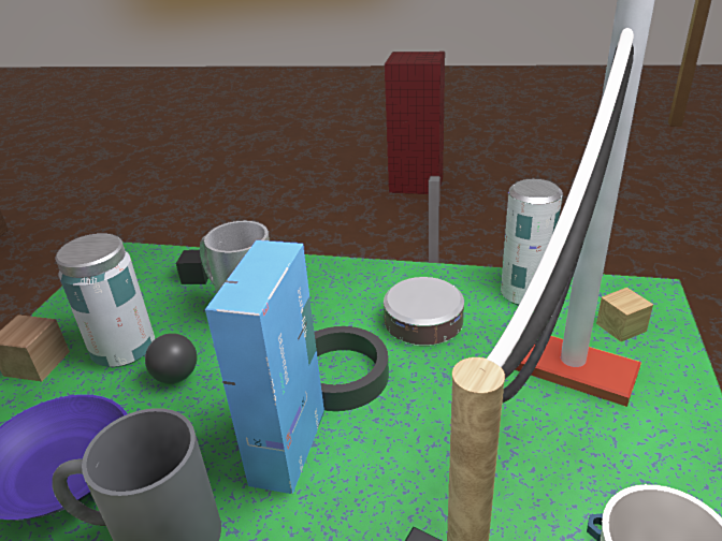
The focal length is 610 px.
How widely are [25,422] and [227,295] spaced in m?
0.279

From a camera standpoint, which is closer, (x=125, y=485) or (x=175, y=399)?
(x=125, y=485)

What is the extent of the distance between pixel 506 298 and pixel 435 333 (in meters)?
0.115

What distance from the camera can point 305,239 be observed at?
2653 mm

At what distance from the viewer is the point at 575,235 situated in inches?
16.90

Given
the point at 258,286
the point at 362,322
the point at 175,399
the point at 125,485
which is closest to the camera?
the point at 258,286

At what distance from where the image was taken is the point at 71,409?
0.563 metres

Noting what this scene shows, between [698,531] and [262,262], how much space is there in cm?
31.9

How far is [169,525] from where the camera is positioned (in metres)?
0.408

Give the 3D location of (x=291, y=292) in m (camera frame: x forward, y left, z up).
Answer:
(0.451, 0.051, -0.016)

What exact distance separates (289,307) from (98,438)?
160 millimetres

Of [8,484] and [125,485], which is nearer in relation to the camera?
[125,485]

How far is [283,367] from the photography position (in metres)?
0.447

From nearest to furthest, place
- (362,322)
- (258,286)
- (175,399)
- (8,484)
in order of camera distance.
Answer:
1. (258,286)
2. (8,484)
3. (175,399)
4. (362,322)

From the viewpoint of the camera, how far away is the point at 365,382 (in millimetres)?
563

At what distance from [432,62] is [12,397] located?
233.2 centimetres

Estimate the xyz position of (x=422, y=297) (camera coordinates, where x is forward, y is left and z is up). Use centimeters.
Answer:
(65.0, -6.6, -2.9)

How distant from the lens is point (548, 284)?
0.410m

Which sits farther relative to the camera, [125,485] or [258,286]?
[125,485]

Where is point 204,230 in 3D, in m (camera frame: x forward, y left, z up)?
(2.779, 0.710, 0.183)

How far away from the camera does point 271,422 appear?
1.479ft

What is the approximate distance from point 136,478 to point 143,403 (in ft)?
0.440

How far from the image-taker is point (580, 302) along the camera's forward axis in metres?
0.539
